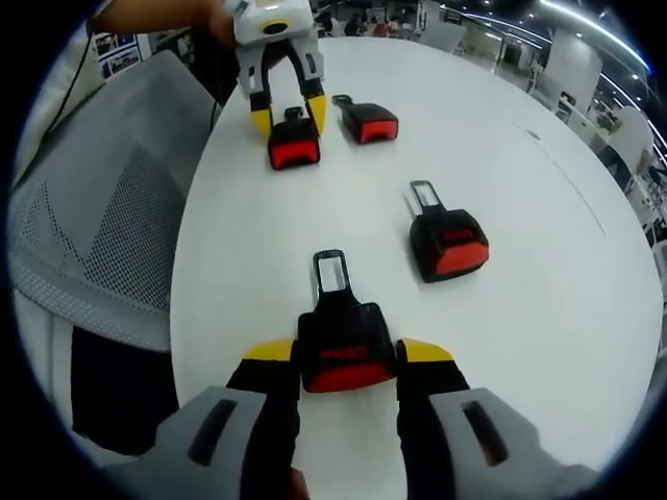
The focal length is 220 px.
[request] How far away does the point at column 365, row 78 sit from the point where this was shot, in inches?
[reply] Around 14.4 in.
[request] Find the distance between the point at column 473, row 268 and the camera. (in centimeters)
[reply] Around 14.2 cm.
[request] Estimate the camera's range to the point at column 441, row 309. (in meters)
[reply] Around 0.145 m.
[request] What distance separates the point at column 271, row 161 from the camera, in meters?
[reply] Around 0.207 m.
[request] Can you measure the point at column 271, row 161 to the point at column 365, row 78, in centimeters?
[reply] Around 34.1 cm.
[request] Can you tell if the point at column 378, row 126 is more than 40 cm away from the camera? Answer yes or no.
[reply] No.
